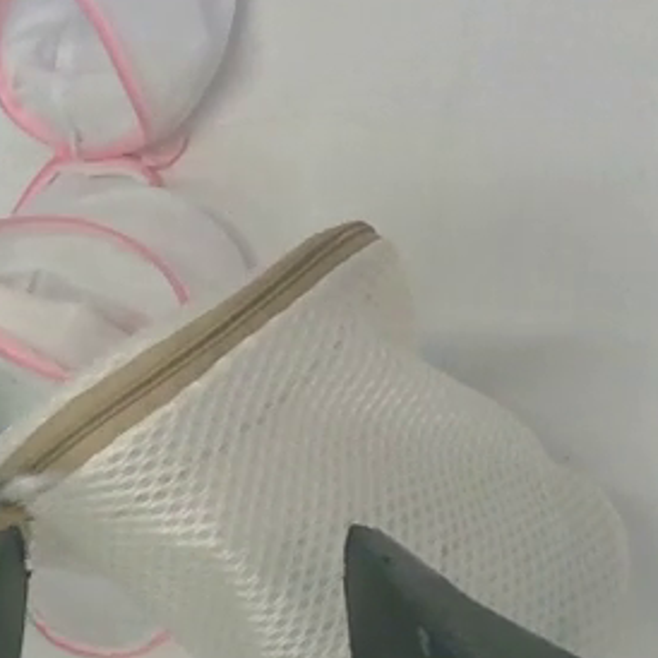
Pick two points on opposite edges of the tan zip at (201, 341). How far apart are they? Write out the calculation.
Actual size ~ 12.0 cm
Endpoints: (16, 477), (363, 224)
Size in the image = sqrt((363 - 16)**2 + (477 - 224)**2) = 429 px
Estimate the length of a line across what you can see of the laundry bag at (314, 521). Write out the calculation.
Actual size ~ 11.7 cm
Endpoints: (173, 637), (473, 393)
Size in the image = sqrt((473 - 173)**2 + (637 - 393)**2) = 387 px
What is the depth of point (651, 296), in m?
0.410
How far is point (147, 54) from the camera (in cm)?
52.5
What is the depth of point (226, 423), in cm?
24.3
